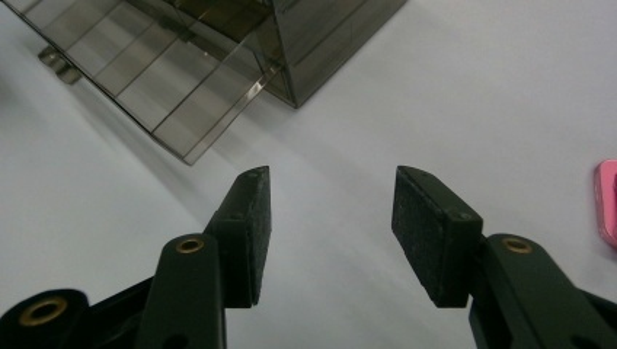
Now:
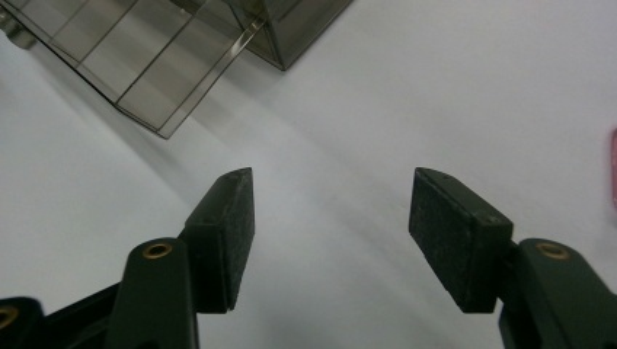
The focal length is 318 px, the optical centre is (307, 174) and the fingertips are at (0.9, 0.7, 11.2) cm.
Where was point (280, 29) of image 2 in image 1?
[295, 73]
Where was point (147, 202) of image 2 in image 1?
[165, 224]
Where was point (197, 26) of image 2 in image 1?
[223, 71]
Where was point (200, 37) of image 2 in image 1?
[224, 79]
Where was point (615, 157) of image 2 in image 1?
[598, 192]
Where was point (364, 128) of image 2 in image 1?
[368, 160]
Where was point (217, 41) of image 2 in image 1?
[239, 82]
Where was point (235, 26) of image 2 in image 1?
[256, 70]
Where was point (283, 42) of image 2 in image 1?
[296, 84]
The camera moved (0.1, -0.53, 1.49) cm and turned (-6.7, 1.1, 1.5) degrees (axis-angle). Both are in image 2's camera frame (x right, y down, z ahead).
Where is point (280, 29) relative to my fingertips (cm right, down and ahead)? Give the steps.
Same point in image 1: (295, 73)
Lens distortion: small
Without the rotation = (295, 73) rotated by (6.7, -1.1, -1.5) degrees = (285, 31)
Disparity in x = 285 - 280 = 5 px, too small to triangulate
Depth by eye ~ 15.9 cm
Right of the camera = (x - centre x) * depth / focal length = (280 - 307) * 15.9 / 318 = -1.4 cm
Down from the camera = (y - centre y) * depth / focal length = (29 - 174) * 15.9 / 318 = -7.2 cm
From the fingertips = (right, down, depth) - fingertips = (-1.4, -7.2, 15.9) - (0.9, 0.7, 11.2) = (-2.3, -7.9, 4.7) cm
Between the fingers? no
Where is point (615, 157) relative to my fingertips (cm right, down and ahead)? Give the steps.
Same point in image 1: (598, 192)
Lens distortion: small
Without the rotation = (598, 192) rotated by (6.7, -1.1, -1.5) degrees = (587, 147)
Disparity in x = 587 - 615 = -28 px
Pixels from centre = 587 - 307 = 280 px
Depth = (focal length * move right - pixels from centre * move ahead) / disparity = (318 * 0.1 - 280 * 1.49) / (-28) = (31.8 - 417.2) / (-28) = -385.4 / (-28) = 13.8 cm
Right of the camera = (x - centre x) * depth / focal length = (615 - 307) * 13.8 / 318 = 13.4 cm
Down from the camera = (y - centre y) * depth / focal length = (157 - 174) * 13.8 / 318 = -0.7 cm
From the fingertips = (right, down, depth) - fingertips = (13.4, -0.7, 13.8) - (0.9, 0.7, 11.2) = (12.5, -1.4, 2.6) cm
Between the fingers? no
